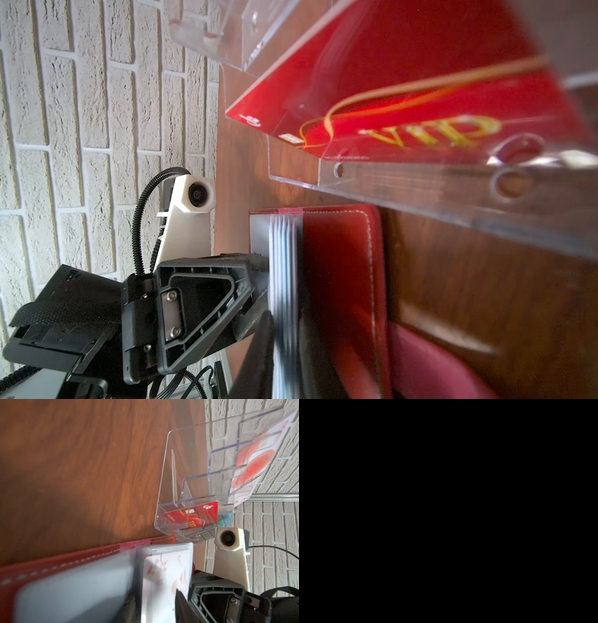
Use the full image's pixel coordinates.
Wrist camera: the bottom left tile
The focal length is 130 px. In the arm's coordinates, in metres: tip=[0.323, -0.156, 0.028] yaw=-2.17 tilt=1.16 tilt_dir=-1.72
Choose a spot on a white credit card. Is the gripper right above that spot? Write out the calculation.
White credit card: at (165, 572)
Where the gripper would land: (154, 598)
Error right in the picture ≈ 0.010 m
Error up in the picture ≈ 0.014 m
Picture right, in the arm's axes = (cos(yaw), sin(yaw)) = (cos(-2.17), sin(-2.17)) = (-0.564, -0.826)
Picture up, in the arm's axes = (-sin(yaw), cos(yaw)) = (0.826, -0.564)
Move = error right * picture right + error up * picture up = 0.010 * (-0.564, -0.826) + 0.014 * (0.826, -0.564) = (0.006, -0.016) m
New position = tip + move = (0.323, -0.156) + (0.006, -0.016) = (0.329, -0.172) m
Length of the move = sqrt(0.006^2 + (-0.016)^2) = 0.017 m
Lined up (within 0.02 m)? 0.017 < 0.02, so yes
